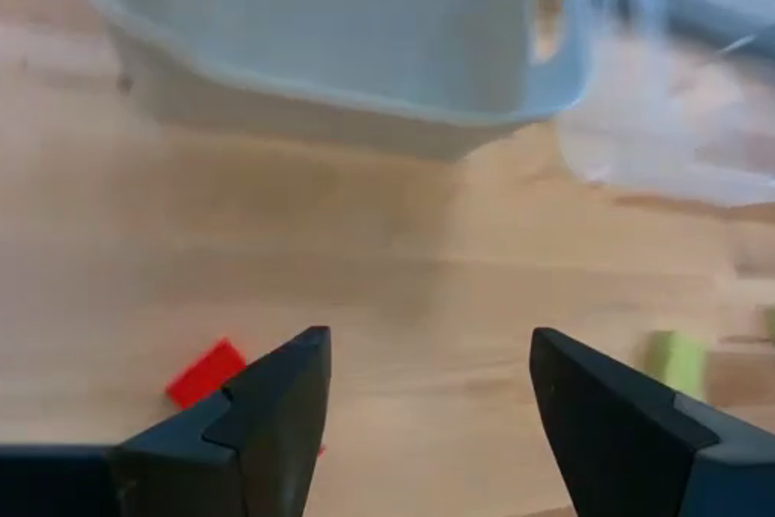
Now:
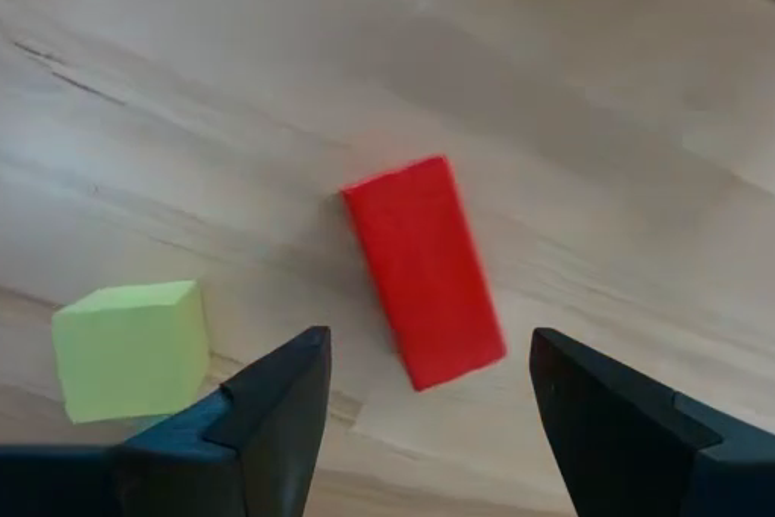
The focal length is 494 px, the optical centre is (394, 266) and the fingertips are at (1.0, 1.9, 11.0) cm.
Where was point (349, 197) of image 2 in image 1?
[170, 394]
